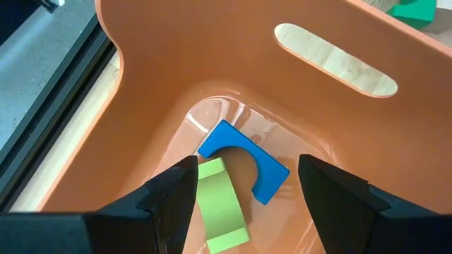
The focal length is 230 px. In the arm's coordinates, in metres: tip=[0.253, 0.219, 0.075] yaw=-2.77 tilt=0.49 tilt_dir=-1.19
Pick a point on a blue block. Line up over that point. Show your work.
Blue block: pixel (227, 137)
Spot straight below the gripper: (241, 166)
Gap right in the picture ~ -0.011 m
Gap up in the picture ~ 0.021 m
Picture right, in the arm's axes = (cos(yaw), sin(yaw)) = (cos(-2.77), sin(-2.77)) = (-0.932, -0.363)
Picture up, in the arm's axes = (-sin(yaw), cos(yaw)) = (0.363, -0.932)
Move = gap right * picture right + gap up * picture up = -0.011 * (-0.932, -0.363) + 0.021 * (0.363, -0.932) = (0.018, -0.016) m
New position = tip + move = (0.253, 0.219) + (0.018, -0.016) = (0.271, 0.203) m
Length of the move = sqrt(0.018**2 + (-0.016)**2) = 0.024 m
Lined up before moving (within 0.02 m)? 0.024 >= 0.02, so no
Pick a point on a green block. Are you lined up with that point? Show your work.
Green block: pixel (224, 224)
Spot straight below the gripper: (241, 166)
Gap right in the picture ~ -0.013 m
Gap up in the picture ~ -0.039 m
Picture right, in the arm's axes = (cos(yaw), sin(yaw)) = (cos(-2.77), sin(-2.77)) = (-0.932, -0.363)
Picture up, in the arm's axes = (-sin(yaw), cos(yaw)) = (0.363, -0.932)
Move = gap right * picture right + gap up * picture up = -0.013 * (-0.932, -0.363) + (-0.039) * (0.363, -0.932) = (-0.002, 0.041) m
New position = tip + move = (0.253, 0.219) + (-0.002, 0.041) = (0.251, 0.260) m
Length of the move = sqrt((-0.002)**2 + 0.041**2) = 0.041 m
Lined up (within 0.02 m)? 0.041 >= 0.02, so no
